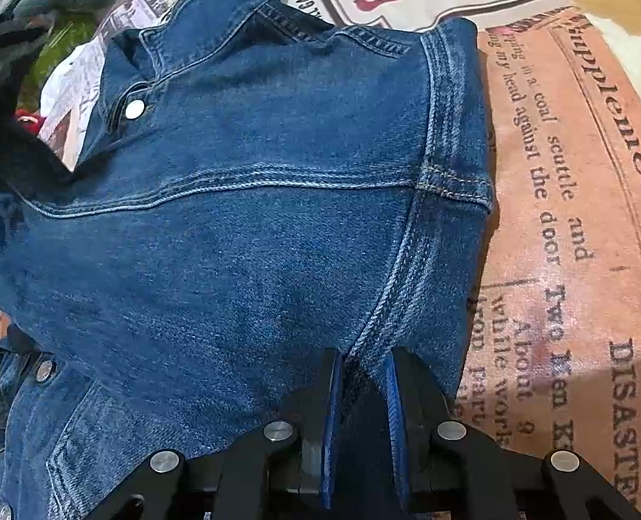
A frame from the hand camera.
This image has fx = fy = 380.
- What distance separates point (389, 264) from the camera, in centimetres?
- 12.3 centimetres
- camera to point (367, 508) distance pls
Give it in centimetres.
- 9.7 centimetres
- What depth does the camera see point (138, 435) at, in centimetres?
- 12.6 centimetres
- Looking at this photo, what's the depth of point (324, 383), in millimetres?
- 96 millimetres
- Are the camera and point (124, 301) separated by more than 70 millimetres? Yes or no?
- yes
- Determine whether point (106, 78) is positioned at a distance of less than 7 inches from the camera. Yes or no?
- no
